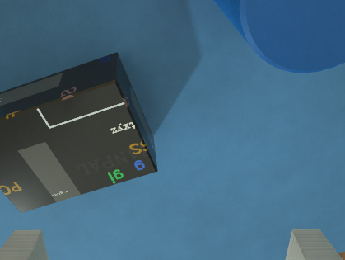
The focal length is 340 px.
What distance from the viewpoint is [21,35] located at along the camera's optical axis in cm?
13.7

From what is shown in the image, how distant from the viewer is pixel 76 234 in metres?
0.211

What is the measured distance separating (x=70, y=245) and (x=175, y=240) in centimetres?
6.8

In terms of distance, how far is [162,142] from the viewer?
17.8cm

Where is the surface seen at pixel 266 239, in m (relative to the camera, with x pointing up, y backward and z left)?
(-0.076, -0.238, -0.065)

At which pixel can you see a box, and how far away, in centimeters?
(61, 135), 13.5 centimeters

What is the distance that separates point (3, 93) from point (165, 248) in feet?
0.477

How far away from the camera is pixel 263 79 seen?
0.163m

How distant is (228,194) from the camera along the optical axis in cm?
20.7

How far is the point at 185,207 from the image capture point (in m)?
0.209

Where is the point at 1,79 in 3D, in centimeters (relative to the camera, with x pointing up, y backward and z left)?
(2.2, -14.7, 7.5)

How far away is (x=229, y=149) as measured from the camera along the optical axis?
18.6cm

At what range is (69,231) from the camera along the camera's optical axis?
0.209m
